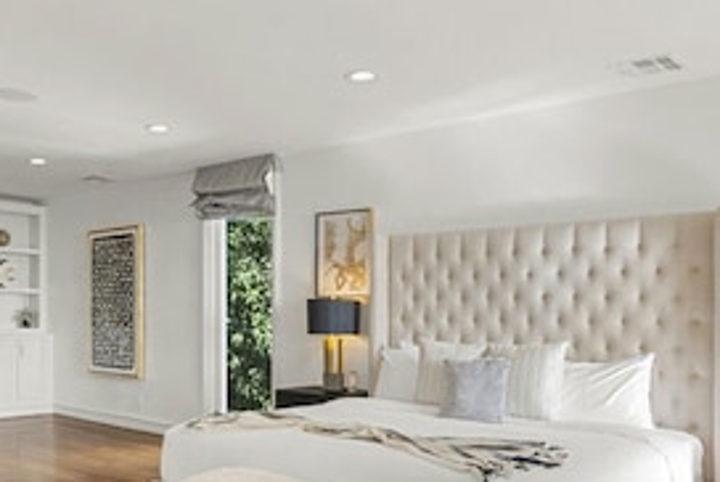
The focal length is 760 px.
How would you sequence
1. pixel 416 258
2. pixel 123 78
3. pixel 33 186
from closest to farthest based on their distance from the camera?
pixel 123 78
pixel 416 258
pixel 33 186

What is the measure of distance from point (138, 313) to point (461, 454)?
16.4 ft

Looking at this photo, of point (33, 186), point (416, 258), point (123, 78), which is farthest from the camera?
point (33, 186)

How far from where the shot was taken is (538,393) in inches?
167

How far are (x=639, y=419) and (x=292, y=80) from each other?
2594 millimetres

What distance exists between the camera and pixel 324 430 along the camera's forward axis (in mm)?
3409

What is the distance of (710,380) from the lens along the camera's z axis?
428 centimetres

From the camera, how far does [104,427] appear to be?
288 inches

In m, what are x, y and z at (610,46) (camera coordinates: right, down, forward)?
(1.15, -0.91, 3.94)

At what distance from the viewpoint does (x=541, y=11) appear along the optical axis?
3464 millimetres

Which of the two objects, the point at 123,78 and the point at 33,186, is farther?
the point at 33,186

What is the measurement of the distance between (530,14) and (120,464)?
4.28 meters

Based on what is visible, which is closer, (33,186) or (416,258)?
(416,258)

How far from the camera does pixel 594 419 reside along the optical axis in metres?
4.20

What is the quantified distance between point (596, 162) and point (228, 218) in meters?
3.19

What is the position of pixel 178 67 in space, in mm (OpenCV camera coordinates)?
(-969, -904, 3984)

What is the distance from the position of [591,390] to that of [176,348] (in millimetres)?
4071

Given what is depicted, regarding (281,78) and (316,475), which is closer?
(316,475)

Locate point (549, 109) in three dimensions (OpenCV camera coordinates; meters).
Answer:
(1.12, -0.79, 5.01)

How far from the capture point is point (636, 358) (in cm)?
441

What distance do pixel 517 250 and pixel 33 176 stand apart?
465 centimetres

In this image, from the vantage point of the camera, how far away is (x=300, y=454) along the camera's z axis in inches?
127

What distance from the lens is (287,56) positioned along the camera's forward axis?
3892 mm
